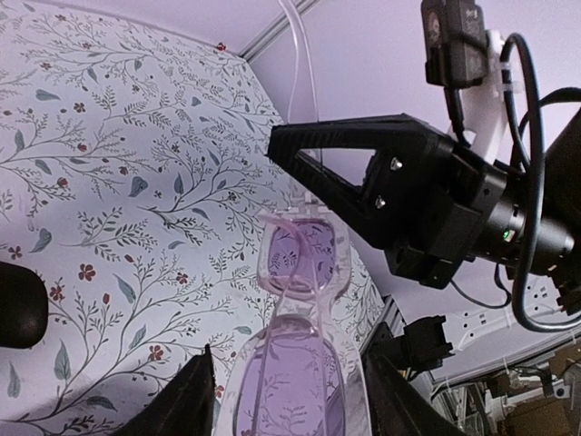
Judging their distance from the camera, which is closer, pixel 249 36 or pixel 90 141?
pixel 90 141

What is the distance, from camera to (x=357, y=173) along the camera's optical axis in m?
0.688

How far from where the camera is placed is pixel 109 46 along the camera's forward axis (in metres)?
0.373

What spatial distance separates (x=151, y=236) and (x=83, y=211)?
7.7cm

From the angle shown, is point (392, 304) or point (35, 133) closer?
point (35, 133)

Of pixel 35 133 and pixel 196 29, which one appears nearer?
pixel 35 133

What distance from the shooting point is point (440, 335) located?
41.9 cm

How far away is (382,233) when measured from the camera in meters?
0.149

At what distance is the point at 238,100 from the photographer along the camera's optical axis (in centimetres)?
59.8

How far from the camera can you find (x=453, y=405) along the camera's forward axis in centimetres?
71.9

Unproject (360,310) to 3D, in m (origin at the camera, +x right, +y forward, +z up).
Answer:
(0.140, 0.565, -0.185)

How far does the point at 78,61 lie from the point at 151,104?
0.126 meters

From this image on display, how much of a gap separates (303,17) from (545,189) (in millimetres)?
754

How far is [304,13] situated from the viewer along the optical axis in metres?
0.687

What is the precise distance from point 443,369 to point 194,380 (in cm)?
79.6

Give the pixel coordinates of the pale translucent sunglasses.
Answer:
[292, 263]

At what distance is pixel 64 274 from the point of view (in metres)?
0.213

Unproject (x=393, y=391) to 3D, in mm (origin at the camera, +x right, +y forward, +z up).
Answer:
(27, 68, -46)
